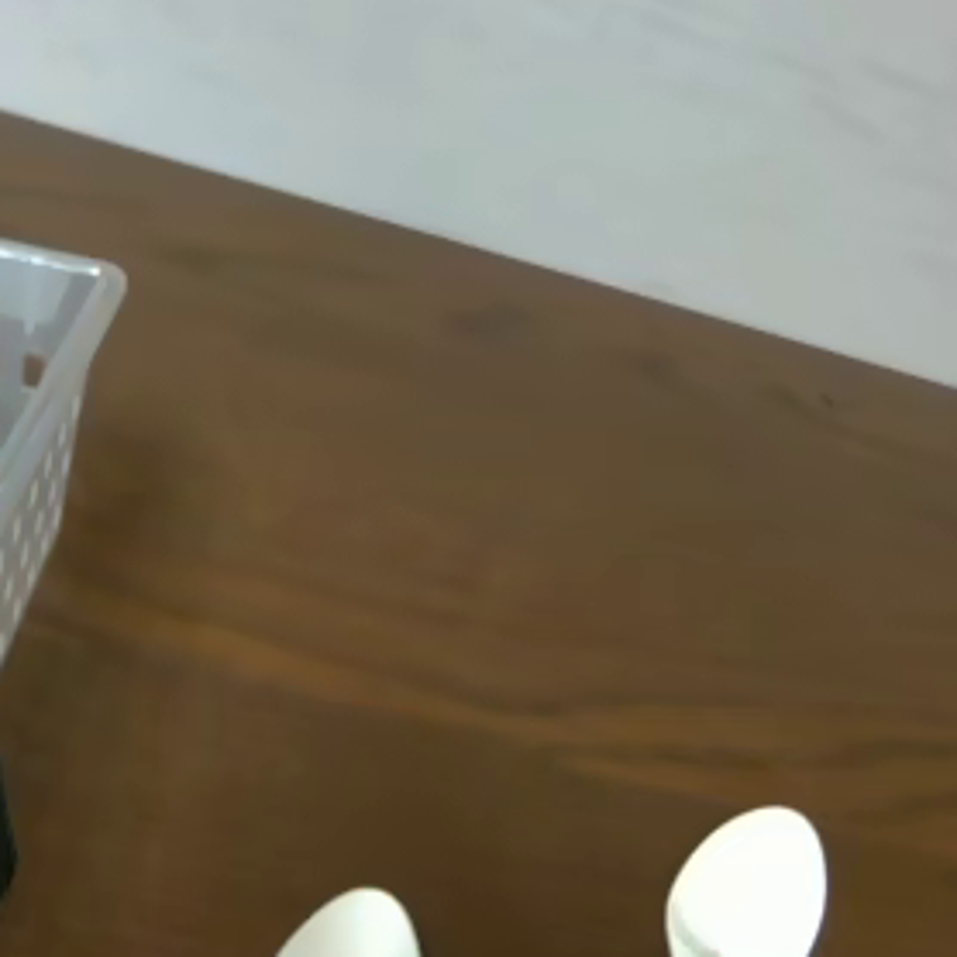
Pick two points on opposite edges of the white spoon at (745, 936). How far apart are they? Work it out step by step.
Real span: about 3.8 cm
Opposite edges: (668, 923), (810, 948)
Span in pixels = sqrt((810 - 668)^2 + (948 - 923)^2) = 144 px
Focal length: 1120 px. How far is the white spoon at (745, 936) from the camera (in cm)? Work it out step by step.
Depth = focal length * real span / span in pixels = 1120 * 3.8 / 144 = 29.6 cm
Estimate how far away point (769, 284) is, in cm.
62.4
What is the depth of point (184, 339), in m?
0.46
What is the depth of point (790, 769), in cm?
35.6
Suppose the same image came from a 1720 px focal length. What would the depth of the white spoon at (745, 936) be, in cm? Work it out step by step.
Depth = focal length * real span / span in pixels = 1720 * 3.8 / 144 = 45.4 cm
